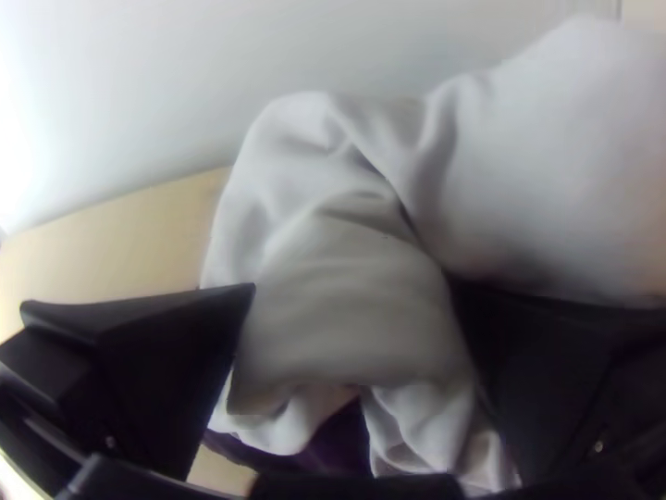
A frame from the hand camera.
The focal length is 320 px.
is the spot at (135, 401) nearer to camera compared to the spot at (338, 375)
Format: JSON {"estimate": true}
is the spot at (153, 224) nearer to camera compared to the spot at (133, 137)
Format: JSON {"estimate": true}
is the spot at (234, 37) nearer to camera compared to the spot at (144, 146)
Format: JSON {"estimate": true}
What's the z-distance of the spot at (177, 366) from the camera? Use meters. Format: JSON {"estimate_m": 0.065}
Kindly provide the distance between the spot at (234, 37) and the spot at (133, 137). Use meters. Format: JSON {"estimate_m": 0.251}
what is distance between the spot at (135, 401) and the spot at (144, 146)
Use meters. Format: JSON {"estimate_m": 0.524}
